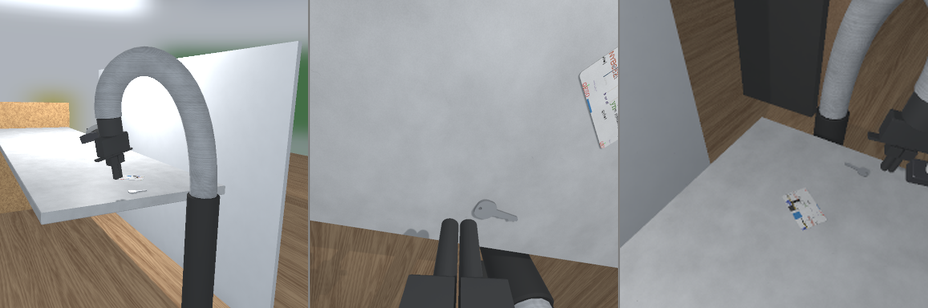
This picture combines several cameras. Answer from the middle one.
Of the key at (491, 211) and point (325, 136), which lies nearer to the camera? point (325, 136)
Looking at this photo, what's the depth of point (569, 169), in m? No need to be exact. around 0.18 m
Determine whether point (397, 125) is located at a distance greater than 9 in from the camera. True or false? false
